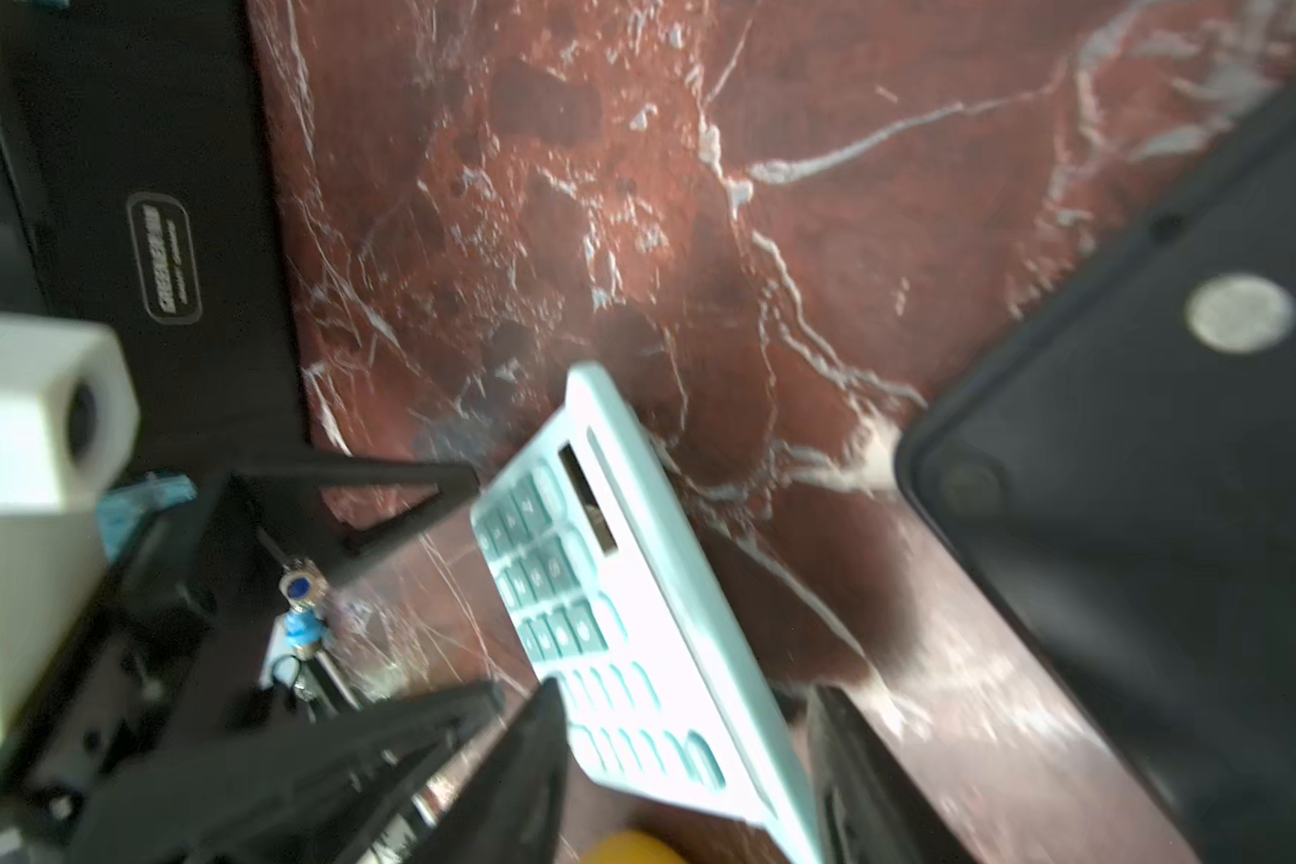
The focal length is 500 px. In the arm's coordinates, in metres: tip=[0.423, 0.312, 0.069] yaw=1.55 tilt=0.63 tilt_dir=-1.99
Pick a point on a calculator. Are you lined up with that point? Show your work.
Calculator: pixel (621, 616)
Where the gripper would land if lowered vertically: (801, 582)
Gap right in the image ≈ -0.045 m
Gap up in the image ≈ -0.013 m
Image right, in the arm's axes = (cos(yaw), sin(yaw)) = (cos(1.55), sin(1.55)) = (0.021, 1.000)
Image up, in the arm's axes = (-sin(yaw), cos(yaw)) = (-1.000, 0.021)
Move = gap right × image right + gap up × image up = -0.045 × (0.021, 1.000) + (-0.013) × (-1.000, 0.021) = (0.012, -0.045) m
Goal = tip + move = (0.423, 0.312) + (0.012, -0.045) = (0.435, 0.267) m
Distance to move = √(0.012² + (-0.045)²) = 0.047 m
Lined up (within 0.02 m)? 0.047 ≥ 0.02, so no
